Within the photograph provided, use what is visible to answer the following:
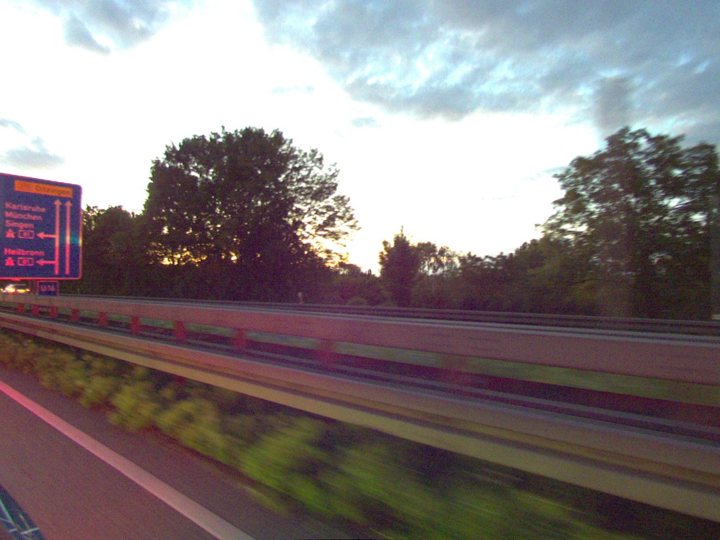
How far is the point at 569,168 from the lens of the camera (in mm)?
29112

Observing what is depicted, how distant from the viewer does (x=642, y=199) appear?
2666 centimetres

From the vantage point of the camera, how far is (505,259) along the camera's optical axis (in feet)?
98.7

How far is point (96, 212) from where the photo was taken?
45.5m

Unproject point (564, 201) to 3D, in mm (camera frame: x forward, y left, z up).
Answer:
(32439, -14622, 4733)

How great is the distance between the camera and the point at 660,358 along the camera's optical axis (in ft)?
33.5

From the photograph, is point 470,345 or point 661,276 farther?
point 661,276

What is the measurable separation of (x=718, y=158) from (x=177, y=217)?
34805 millimetres

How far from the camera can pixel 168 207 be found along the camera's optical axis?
30224 mm

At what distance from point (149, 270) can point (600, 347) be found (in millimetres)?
37226

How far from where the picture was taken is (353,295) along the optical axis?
5486 cm

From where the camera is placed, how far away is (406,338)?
13.7m

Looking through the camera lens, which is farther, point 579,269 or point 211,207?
point 211,207

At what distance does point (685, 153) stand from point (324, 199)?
2287 cm

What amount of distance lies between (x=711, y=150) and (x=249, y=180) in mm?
27555

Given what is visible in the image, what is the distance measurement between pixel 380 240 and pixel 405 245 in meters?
2.90

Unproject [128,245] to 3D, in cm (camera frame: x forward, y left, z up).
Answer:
(3615, 1888, 190)

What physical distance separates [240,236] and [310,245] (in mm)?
5196

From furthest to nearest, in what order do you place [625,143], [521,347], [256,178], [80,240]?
[256,178] → [80,240] → [521,347] → [625,143]

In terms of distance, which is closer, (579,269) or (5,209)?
(5,209)

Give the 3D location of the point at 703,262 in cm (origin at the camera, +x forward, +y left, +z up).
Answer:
(2611, -1955, 41)

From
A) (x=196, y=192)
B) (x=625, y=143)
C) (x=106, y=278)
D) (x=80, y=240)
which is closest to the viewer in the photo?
(x=625, y=143)

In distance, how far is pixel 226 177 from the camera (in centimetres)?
2724
